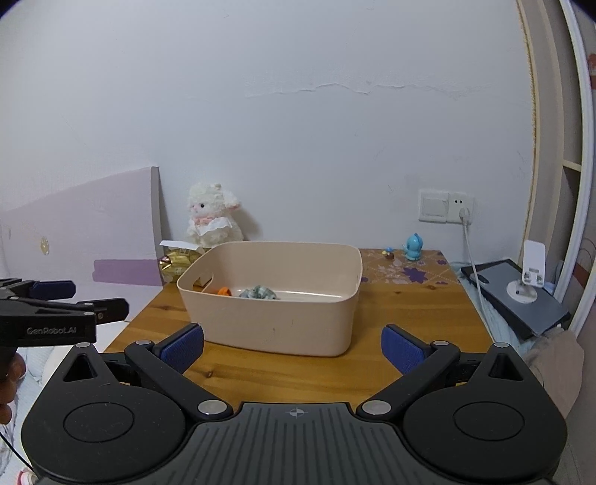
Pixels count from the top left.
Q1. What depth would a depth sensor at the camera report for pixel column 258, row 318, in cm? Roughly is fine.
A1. 39 centimeters

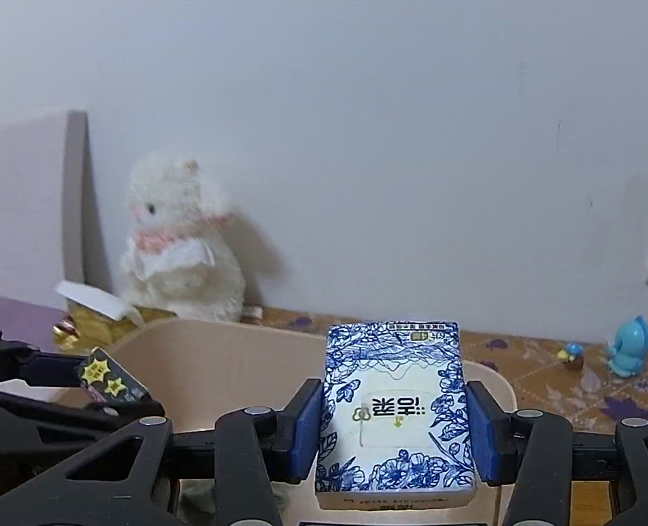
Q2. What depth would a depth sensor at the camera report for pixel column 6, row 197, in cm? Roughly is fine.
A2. 67 centimeters

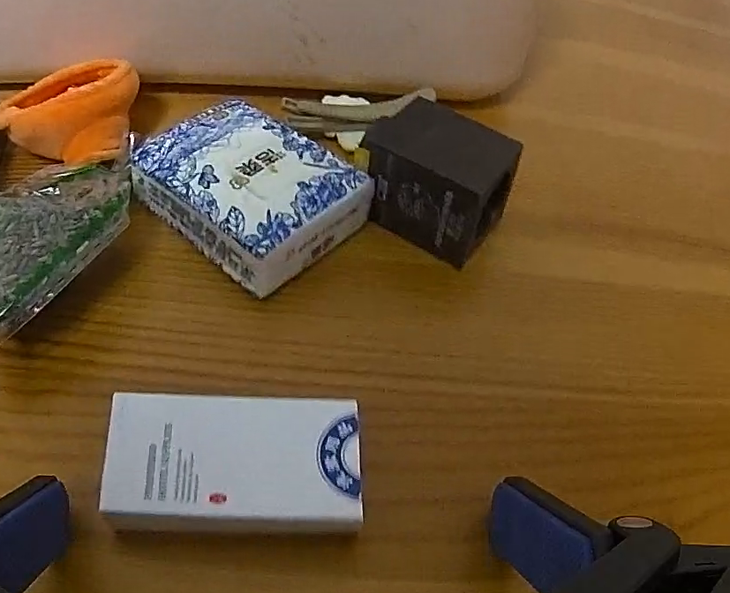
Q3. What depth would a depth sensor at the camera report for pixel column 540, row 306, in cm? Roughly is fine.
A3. 20 centimeters

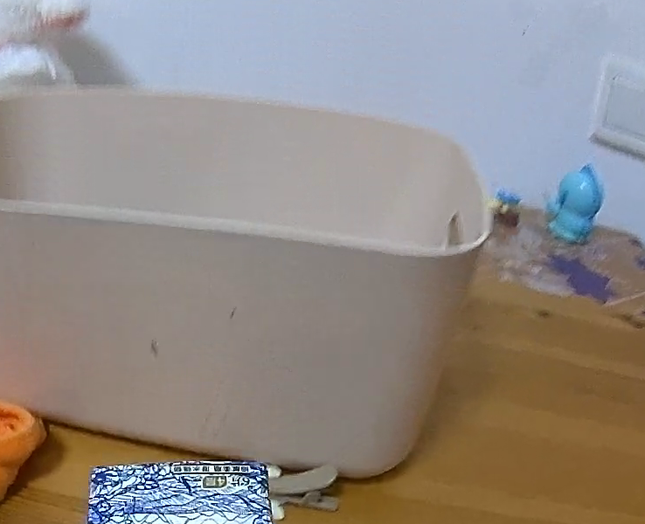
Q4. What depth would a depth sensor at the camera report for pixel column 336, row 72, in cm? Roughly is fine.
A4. 62 centimeters

